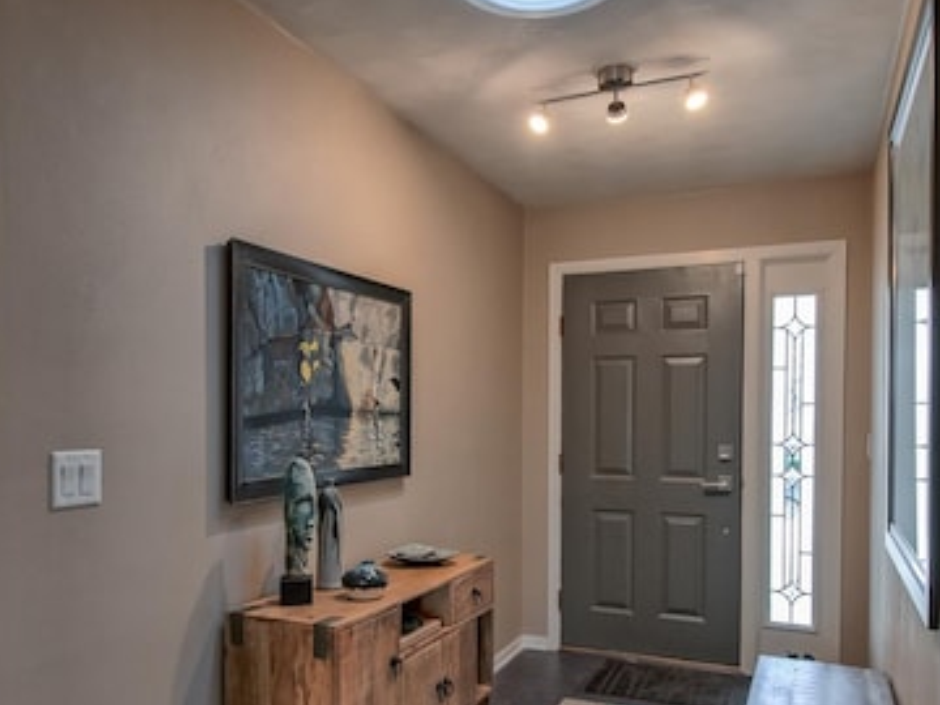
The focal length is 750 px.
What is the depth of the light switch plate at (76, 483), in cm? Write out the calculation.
Edges: (76, 449), (76, 508)
Physical size ~ 12.7 cm
Size in pixels = 508 - 449 = 59 px
Distance = focal length * physical size / size in pixels = 750 * 12.7 / 59 = 161.4 cm
